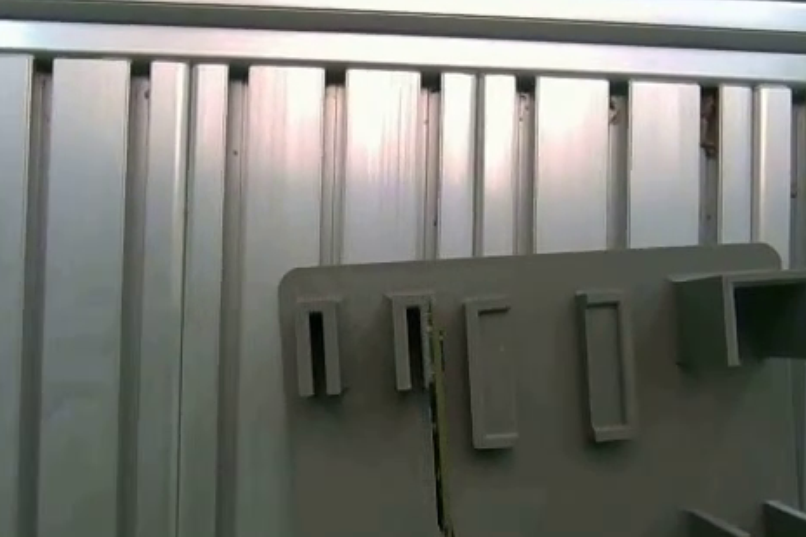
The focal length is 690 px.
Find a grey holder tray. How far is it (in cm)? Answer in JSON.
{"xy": [594, 438], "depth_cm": 26.8}
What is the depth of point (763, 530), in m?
0.28
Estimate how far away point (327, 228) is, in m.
0.29
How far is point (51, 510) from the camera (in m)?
0.28
